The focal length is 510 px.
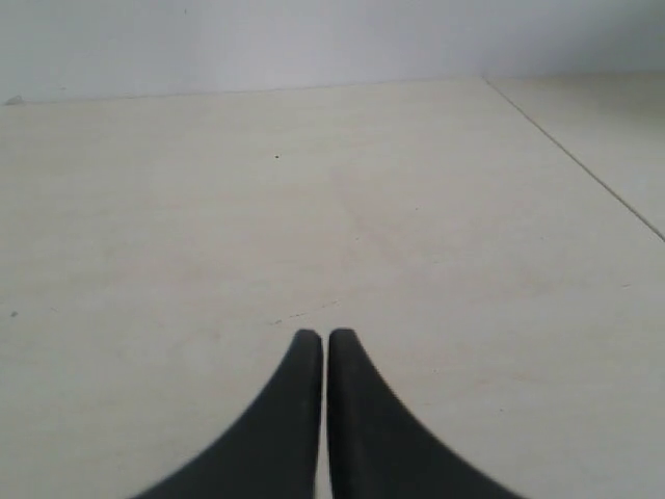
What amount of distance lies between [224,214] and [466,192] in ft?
0.718

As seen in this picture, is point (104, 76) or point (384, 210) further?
point (104, 76)

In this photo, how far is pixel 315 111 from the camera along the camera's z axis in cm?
61.2

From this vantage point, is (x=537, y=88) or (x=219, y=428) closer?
(x=219, y=428)

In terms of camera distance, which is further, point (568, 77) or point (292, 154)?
point (568, 77)

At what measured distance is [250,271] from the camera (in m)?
0.378

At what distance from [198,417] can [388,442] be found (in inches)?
9.28

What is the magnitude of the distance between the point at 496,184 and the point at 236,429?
45.0cm

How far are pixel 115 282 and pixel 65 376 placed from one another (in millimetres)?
82

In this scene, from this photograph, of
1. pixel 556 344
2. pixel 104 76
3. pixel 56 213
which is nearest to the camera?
pixel 556 344

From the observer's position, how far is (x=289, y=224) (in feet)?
1.404

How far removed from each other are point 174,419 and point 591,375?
0.244 metres

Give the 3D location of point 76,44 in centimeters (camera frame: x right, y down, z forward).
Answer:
(-28.2, -20.5, 57.3)

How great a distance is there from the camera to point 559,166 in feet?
1.692

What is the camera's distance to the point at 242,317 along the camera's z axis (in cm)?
34.1

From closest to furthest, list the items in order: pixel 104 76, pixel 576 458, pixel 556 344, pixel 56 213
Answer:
pixel 576 458 → pixel 556 344 → pixel 56 213 → pixel 104 76

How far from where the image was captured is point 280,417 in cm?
7.9

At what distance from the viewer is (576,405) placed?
11.54 inches

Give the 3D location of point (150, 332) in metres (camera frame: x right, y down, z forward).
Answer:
(-0.116, 0.066, 0.330)

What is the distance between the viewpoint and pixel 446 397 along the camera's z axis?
11.61 inches

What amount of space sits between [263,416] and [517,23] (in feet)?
2.310

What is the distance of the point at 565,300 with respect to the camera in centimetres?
36.1

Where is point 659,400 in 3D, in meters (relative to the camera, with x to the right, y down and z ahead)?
(0.189, 0.099, 0.297)
